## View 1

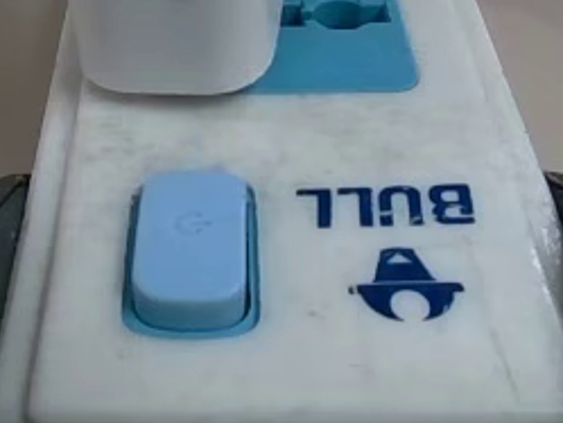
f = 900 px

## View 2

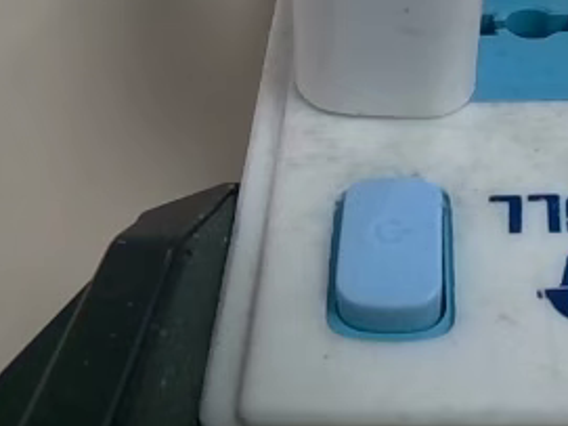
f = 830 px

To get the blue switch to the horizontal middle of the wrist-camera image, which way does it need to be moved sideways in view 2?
left
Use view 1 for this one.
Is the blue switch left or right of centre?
left
